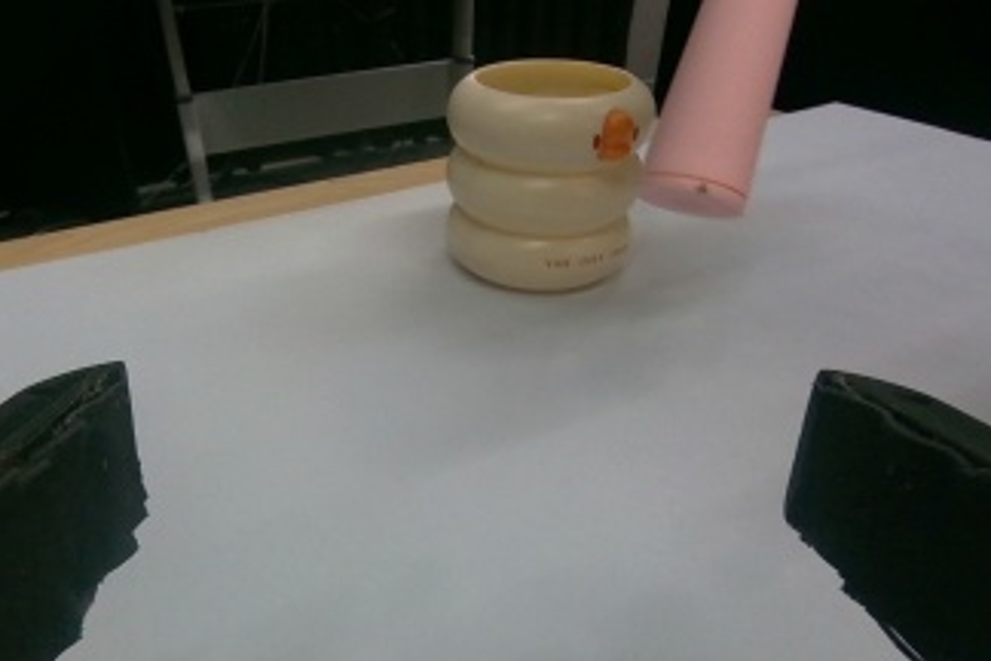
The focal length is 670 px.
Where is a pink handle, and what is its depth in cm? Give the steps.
Position in the image: (708, 133)
Opposite edges: (671, 89), (769, 114)
Size in pixels = √((769 - 671)² + (114 - 89)²) = 101 px
Real size ≈ 2.7 cm
Depth = focal length · real size / size in pixels = 670 · 2.7 / 101 = 17.9 cm
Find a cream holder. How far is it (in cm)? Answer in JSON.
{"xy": [552, 114], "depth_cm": 30.1}
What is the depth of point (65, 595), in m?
0.070
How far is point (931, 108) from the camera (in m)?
0.892
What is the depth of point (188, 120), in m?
1.616
